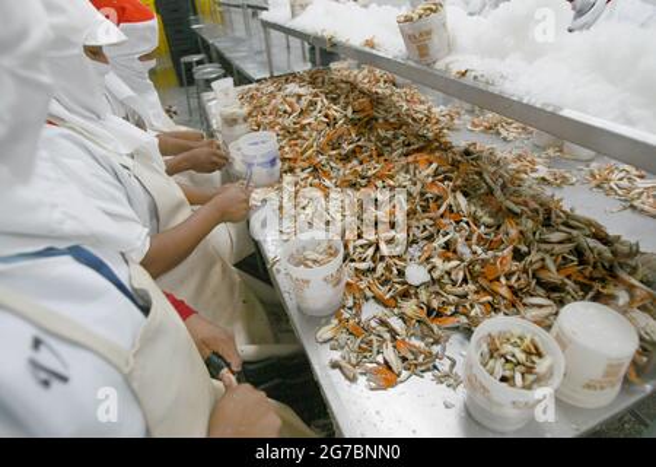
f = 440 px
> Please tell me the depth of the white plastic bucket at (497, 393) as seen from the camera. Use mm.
502 mm
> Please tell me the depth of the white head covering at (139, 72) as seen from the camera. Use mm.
1552 mm
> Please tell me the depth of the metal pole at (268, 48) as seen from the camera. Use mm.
2052 mm
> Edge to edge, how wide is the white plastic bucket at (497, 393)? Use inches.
4.2 in
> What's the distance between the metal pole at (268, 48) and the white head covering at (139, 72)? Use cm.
69.5 cm
